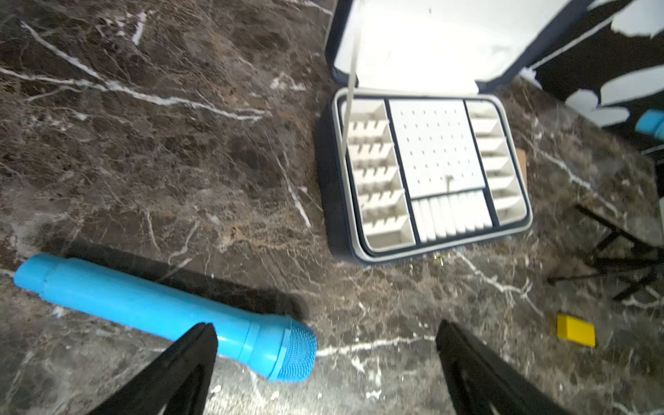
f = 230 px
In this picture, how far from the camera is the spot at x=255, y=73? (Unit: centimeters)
about 28.1 cm
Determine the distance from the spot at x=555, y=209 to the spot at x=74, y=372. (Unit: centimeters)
about 65.0 cm
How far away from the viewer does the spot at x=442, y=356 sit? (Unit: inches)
about 3.9 in
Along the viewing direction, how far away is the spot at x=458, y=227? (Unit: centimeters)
about 24.3 cm
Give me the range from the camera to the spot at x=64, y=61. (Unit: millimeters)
about 225 mm
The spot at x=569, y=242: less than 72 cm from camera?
yes
